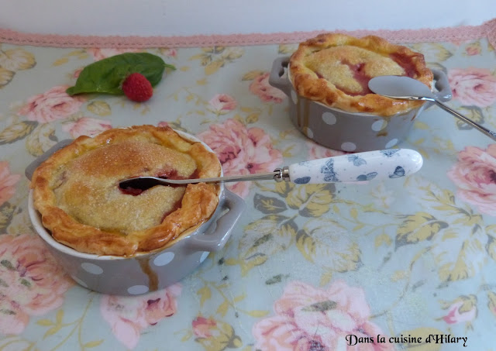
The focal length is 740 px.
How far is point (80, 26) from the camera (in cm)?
62.4
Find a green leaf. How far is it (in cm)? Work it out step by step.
Position in the image: (118, 72)
Edge pixels: (67, 90), (173, 66)
Span in pixels = sqrt((173 - 67)^2 + (90 - 66)^2) = 109 px
Physical span ≈ 8.4 cm
Distance from the camera = focal length * physical span / span in pixels = 740 * 8.4 / 109 = 57.0 cm
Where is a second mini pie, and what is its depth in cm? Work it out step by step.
Position in the image: (353, 72)
Edge pixels: (289, 67), (432, 78)
Span in pixels = sqrt((432 - 289)^2 + (78 - 67)^2) = 143 px
Physical span ≈ 9.9 cm
Distance from the camera = focal length * physical span / span in pixels = 740 * 9.9 / 143 = 51.2 cm
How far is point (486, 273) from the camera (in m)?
0.43
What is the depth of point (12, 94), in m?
0.56
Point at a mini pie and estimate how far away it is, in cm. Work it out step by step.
Position in the image: (124, 211)
Edge pixels: (34, 203), (220, 173)
Span in pixels = sqrt((220 - 34)^2 + (203 - 173)^2) = 188 px
Physical span ≈ 10.8 cm
Distance from the camera = focal length * physical span / span in pixels = 740 * 10.8 / 188 = 42.5 cm
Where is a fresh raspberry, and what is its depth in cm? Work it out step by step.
Position in the image: (137, 87)
Edge pixels: (125, 79), (150, 97)
Span in pixels = sqrt((150 - 125)^2 + (97 - 79)^2) = 31 px
Physical span ≈ 2.3 cm
Distance from the camera = focal length * physical span / span in pixels = 740 * 2.3 / 31 = 54.9 cm
